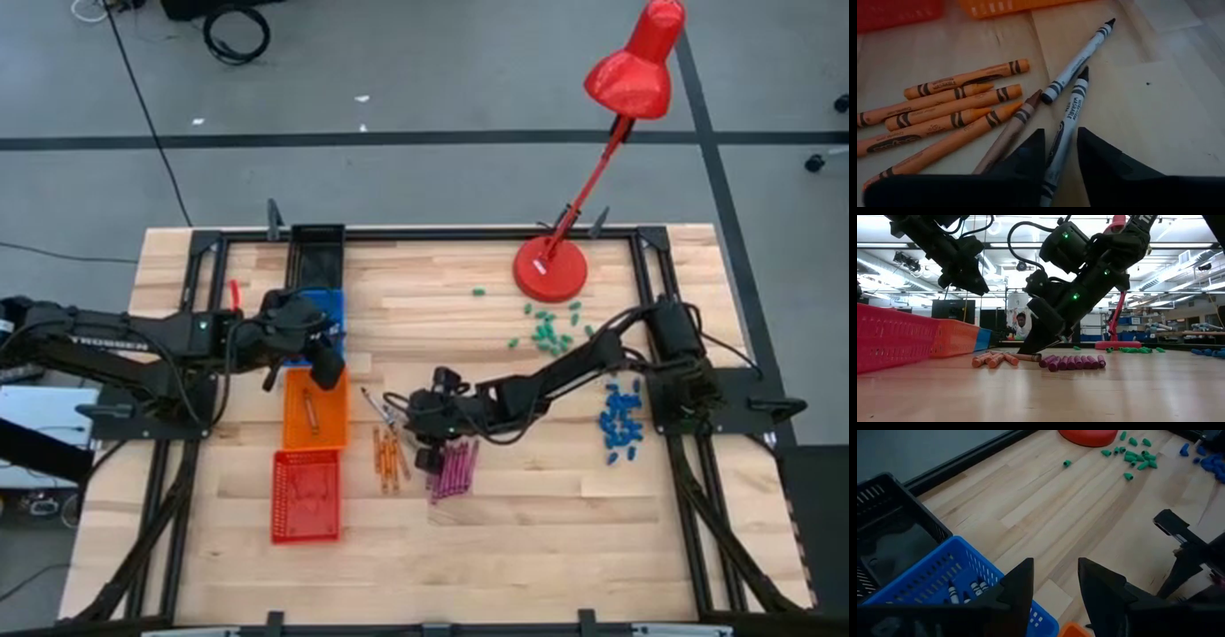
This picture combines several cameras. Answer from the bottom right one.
Q: hmm, the blue basket at [926, 580]... left of my hand or right?
A: left
Q: Homework: given the wrist camera view, must the robot's hand move up or down to point directly at the blue basket at [926, 580]?
A: down
Q: What's the approach-axis offset to the blue basket at [926, 580] from the fingertips? Round it.
A: approximately 8 cm
